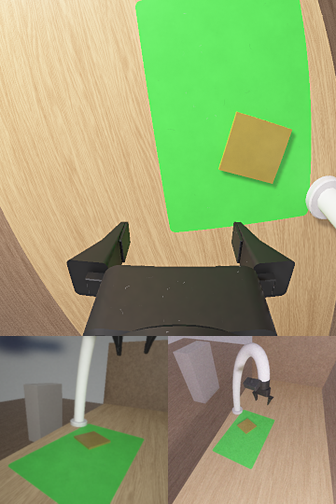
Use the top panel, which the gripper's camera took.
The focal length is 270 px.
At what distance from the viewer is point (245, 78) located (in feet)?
1.361

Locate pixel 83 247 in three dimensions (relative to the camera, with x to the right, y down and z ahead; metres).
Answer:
(-0.188, 0.177, 0.551)

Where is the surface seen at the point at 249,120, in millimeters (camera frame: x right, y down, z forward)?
(138, -80, 430)

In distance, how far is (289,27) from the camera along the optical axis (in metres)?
0.377

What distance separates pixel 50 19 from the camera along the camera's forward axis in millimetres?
398

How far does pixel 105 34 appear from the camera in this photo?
0.405 metres

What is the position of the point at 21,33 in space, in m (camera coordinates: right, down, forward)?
(-0.282, -0.256, 0.408)

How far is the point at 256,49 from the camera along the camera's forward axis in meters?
0.397

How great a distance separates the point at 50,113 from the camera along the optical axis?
45.7 centimetres

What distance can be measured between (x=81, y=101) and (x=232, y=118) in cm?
26.7

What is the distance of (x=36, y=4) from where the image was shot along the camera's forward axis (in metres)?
0.388

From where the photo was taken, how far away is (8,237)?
1594 mm

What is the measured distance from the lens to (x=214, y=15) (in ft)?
1.257
